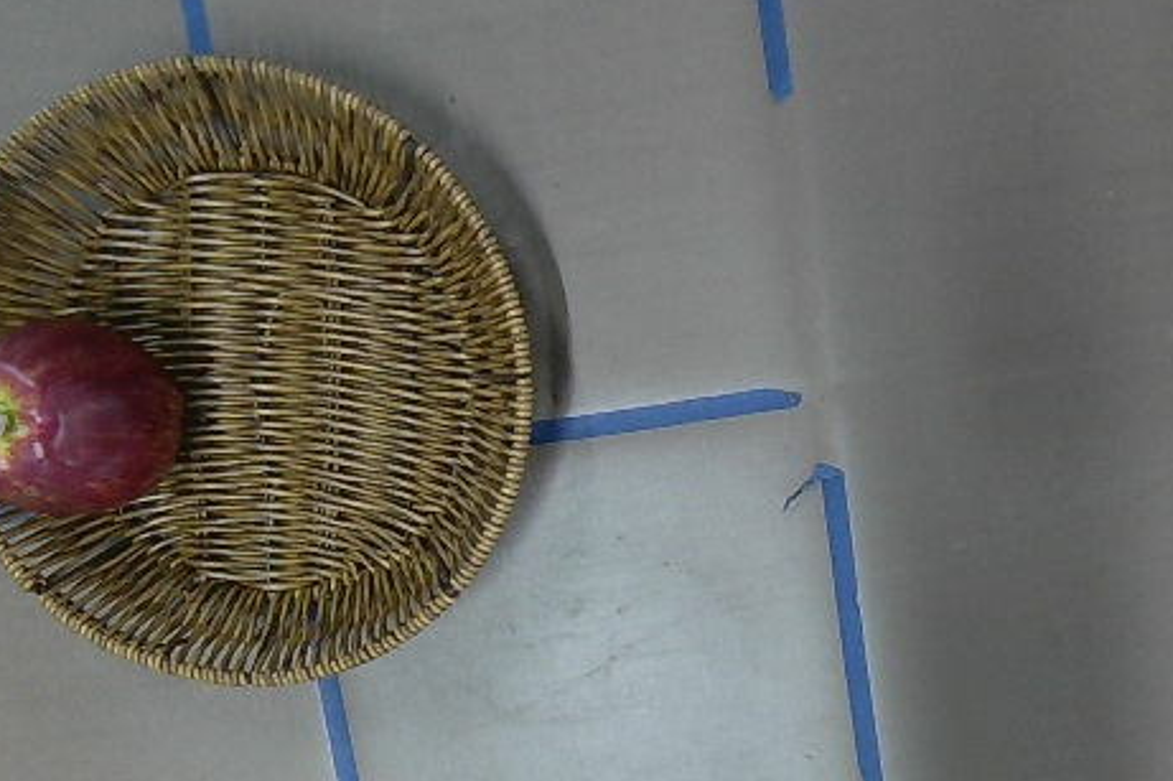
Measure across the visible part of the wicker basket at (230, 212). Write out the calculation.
Real span ~ 24.9 cm
Edge pixels: (140, 67), (326, 672)
Span in pixels = sqrt((326 - 140)**2 + (672 - 67)**2) = 633 px
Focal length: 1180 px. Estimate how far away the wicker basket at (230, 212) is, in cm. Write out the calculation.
Depth = focal length * real span / span in pixels = 1180 * 24.9 / 633 = 46.4 cm
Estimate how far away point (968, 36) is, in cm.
47.4
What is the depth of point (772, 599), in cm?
50.9
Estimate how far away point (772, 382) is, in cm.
49.6
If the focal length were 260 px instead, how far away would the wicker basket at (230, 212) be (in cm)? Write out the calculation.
Depth = focal length * real span / span in pixels = 260 * 24.9 / 633 = 10.2 cm
